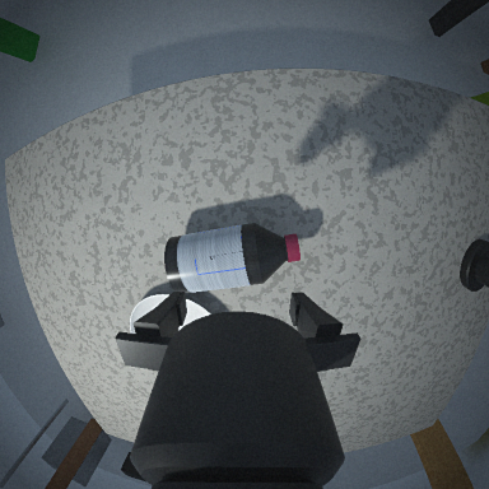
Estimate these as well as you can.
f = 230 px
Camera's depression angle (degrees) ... 75
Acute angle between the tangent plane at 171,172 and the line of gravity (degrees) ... 90
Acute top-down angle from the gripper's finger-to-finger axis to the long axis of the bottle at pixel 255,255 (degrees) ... 11
